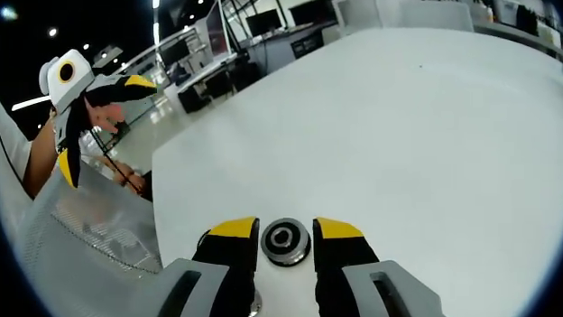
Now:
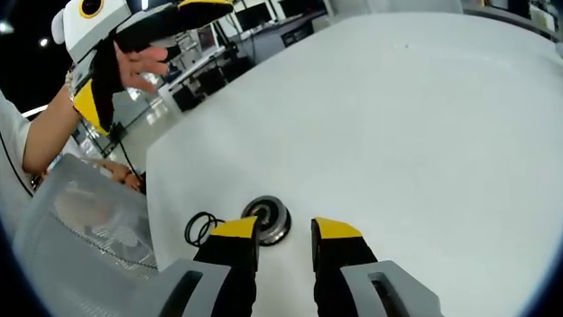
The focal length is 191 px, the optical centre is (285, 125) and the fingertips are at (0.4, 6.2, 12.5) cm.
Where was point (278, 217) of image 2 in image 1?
[299, 240]
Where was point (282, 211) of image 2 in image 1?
[304, 235]
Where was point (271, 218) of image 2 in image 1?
[292, 241]
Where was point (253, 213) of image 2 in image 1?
[274, 235]
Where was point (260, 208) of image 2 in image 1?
[281, 230]
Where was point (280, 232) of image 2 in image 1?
[301, 255]
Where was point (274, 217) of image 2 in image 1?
[296, 240]
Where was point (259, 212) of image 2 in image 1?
[280, 235]
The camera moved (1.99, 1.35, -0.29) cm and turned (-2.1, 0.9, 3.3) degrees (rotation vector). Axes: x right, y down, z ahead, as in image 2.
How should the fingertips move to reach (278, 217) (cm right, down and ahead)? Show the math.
Same point in image 1: (299, 240)
Lens distortion: too large to triangulate
Depth ≈ 14.1 cm
Right of the camera ≈ -0.6 cm
Down from the camera ≈ 7.4 cm
From the fingertips = (right, down, depth) − fingertips = (-0.6, 7.4, 14.1) − (0.4, 6.2, 12.5) = (-1.0, 1.2, 1.6) cm
Would the fingertips close on that exact spot? no
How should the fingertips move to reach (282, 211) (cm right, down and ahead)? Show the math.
Same point in image 1: (304, 235)
Lens distortion: too large to triangulate
Depth ≈ 14.5 cm
Right of the camera ≈ -0.2 cm
Down from the camera ≈ 7.1 cm
From the fingertips = (right, down, depth) − fingertips = (-0.2, 7.1, 14.5) − (0.4, 6.2, 12.5) = (-0.6, 0.9, 2.0) cm
Would the fingertips close on that exact spot? no
